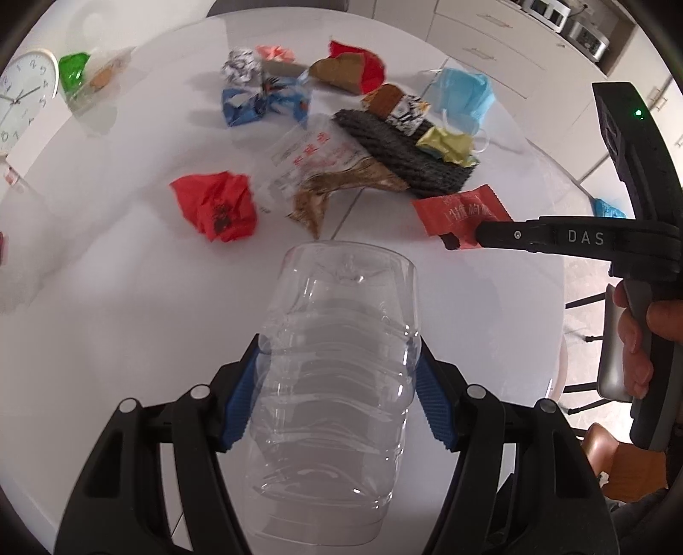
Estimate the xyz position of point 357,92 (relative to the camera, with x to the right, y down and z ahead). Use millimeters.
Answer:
(24, -220, 255)

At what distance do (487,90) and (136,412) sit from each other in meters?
0.42

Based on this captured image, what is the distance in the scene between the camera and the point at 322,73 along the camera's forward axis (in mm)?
245

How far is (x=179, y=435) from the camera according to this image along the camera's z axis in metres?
0.05

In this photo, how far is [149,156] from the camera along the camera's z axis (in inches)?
8.59

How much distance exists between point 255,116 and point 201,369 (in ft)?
0.81

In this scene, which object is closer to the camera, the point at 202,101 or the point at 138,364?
the point at 138,364

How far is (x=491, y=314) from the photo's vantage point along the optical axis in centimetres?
19.2

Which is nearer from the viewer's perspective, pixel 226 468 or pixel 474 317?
pixel 226 468

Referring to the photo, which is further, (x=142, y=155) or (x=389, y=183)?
(x=142, y=155)

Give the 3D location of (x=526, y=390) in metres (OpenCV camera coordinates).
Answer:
(0.168, 0.100, 0.172)

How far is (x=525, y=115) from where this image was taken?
1271 millimetres

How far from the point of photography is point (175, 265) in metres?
0.18

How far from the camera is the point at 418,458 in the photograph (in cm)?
15.2

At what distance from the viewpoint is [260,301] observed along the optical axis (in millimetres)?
181

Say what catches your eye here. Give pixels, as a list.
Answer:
- clear ribbed plastic bottle [337,367]

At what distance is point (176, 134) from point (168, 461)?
0.33m

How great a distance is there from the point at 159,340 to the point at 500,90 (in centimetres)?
215.3
